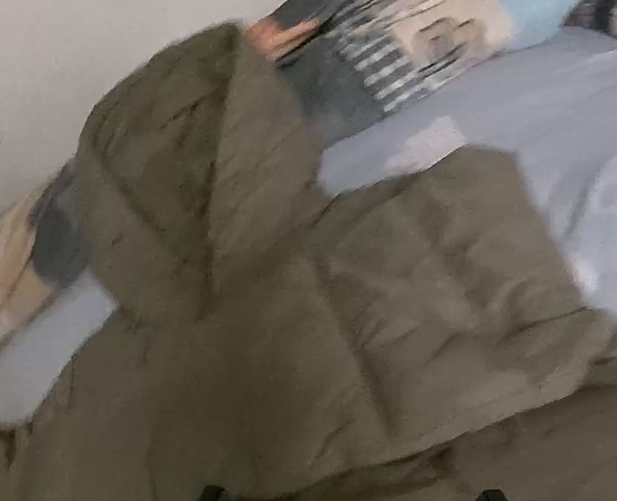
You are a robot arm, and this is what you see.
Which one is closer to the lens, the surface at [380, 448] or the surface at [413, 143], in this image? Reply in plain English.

Should be the surface at [380, 448].

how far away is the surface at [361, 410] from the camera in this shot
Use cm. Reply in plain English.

Maybe 20.5 centimeters.

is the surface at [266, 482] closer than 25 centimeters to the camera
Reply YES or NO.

YES

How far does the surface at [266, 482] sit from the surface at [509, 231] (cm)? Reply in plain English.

Approximately 18.8 centimeters.

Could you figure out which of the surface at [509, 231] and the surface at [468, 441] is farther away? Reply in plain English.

The surface at [509, 231] sits farther back.

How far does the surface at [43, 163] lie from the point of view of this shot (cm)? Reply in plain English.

That's 103.7 centimeters.

